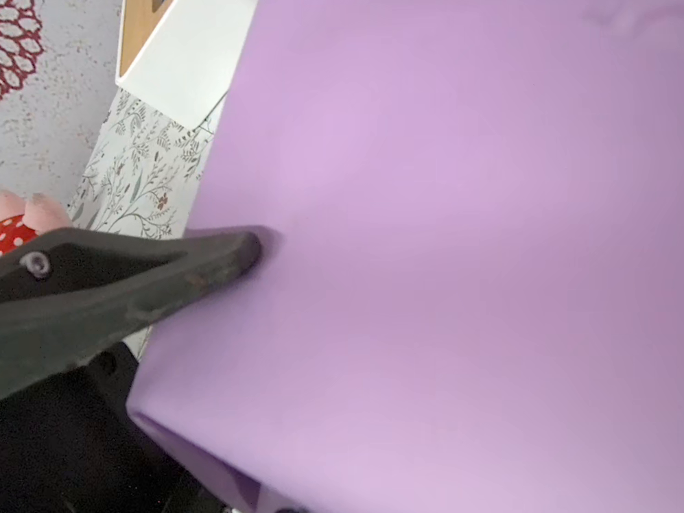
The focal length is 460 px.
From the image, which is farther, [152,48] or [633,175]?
[152,48]

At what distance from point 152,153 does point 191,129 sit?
0.070 meters

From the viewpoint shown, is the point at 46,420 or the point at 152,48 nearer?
the point at 46,420

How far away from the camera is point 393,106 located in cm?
9.2

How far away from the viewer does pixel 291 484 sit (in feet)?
0.258

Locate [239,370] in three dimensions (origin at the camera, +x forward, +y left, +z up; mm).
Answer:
(96, 22, -22)

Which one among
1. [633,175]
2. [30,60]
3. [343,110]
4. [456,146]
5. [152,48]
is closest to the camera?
[633,175]

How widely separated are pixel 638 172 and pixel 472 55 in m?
0.037

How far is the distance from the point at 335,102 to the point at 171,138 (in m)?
0.329

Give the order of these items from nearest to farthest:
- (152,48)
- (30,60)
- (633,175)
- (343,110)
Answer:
(633,175), (343,110), (152,48), (30,60)

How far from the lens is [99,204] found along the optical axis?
0.473 m

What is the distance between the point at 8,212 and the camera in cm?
44.5

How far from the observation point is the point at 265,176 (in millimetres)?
117

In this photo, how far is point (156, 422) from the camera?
0.380 feet

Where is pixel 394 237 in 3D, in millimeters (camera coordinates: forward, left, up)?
(80, -9, 3)

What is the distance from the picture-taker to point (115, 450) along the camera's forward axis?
0.140 meters

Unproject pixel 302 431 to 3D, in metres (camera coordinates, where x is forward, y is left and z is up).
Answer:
(0.079, 0.007, -0.029)

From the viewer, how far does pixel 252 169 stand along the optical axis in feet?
0.400

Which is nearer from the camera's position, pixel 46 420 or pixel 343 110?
pixel 343 110

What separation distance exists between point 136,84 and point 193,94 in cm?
3.8

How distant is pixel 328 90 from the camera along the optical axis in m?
0.111

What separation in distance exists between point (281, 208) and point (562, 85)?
0.204ft

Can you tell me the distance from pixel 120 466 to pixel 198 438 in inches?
2.40
